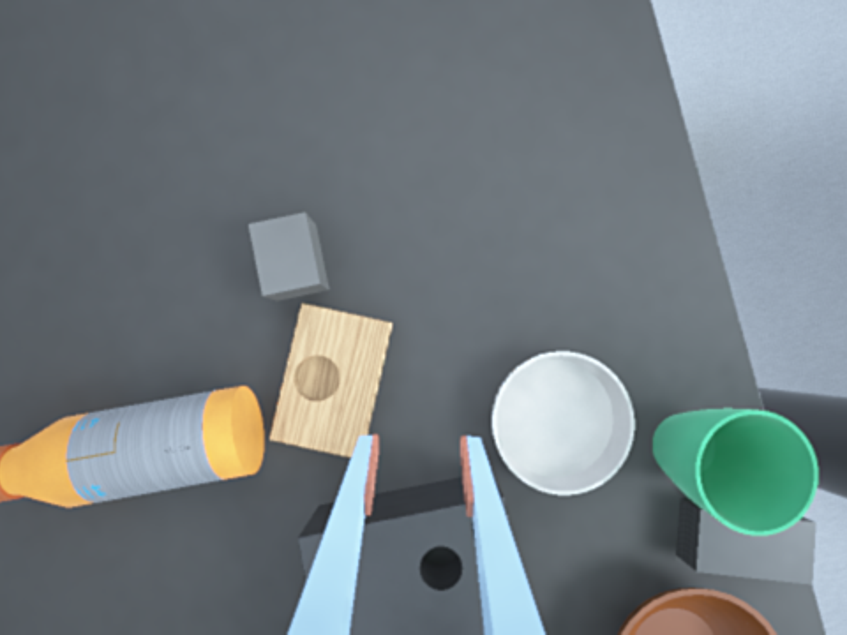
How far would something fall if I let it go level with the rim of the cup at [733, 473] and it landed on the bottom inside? 64 millimetres.
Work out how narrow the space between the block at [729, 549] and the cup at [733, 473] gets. 7 millimetres.
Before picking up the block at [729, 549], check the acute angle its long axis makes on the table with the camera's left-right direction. 6 deg.
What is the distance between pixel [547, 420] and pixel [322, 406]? 137 millimetres.
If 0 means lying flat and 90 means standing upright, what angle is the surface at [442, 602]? 0 deg.
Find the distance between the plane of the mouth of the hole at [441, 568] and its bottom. 29 millimetres.
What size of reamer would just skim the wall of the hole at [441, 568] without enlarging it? 22 millimetres.
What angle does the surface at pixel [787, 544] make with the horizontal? 0 deg.
